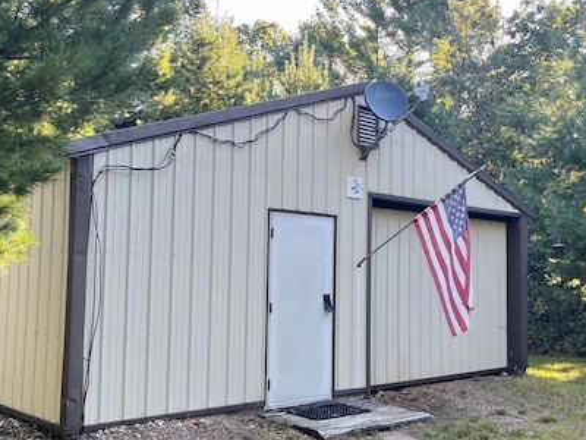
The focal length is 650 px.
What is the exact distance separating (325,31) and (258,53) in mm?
2356

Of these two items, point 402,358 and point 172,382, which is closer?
point 172,382

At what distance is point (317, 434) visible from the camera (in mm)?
4978

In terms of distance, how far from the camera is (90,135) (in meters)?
4.70

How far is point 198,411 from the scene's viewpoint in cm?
526

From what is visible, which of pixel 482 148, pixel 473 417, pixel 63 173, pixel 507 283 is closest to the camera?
pixel 63 173

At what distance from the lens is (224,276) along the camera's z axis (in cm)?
553

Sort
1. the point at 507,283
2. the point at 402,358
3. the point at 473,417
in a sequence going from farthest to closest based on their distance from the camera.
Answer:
the point at 507,283
the point at 402,358
the point at 473,417

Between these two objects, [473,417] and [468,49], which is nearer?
[473,417]

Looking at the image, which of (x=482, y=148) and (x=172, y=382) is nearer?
(x=172, y=382)

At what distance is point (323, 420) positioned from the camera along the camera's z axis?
533 cm

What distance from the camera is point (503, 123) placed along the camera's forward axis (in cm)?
1802

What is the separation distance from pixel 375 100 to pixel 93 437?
412cm

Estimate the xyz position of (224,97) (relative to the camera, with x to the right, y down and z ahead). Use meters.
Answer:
(-1.47, -2.64, 14.21)

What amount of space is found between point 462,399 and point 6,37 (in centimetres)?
522

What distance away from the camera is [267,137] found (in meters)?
5.94

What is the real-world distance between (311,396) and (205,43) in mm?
9923

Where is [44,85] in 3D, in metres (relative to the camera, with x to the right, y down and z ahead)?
(-1.30, -0.70, 3.45)

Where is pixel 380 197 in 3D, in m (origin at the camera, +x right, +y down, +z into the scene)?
(0.92, -0.24, 6.88)

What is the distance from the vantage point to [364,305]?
6588mm

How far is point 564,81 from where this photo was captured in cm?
1502

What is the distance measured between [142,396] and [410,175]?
3.86 metres

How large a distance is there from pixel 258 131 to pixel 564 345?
849 centimetres
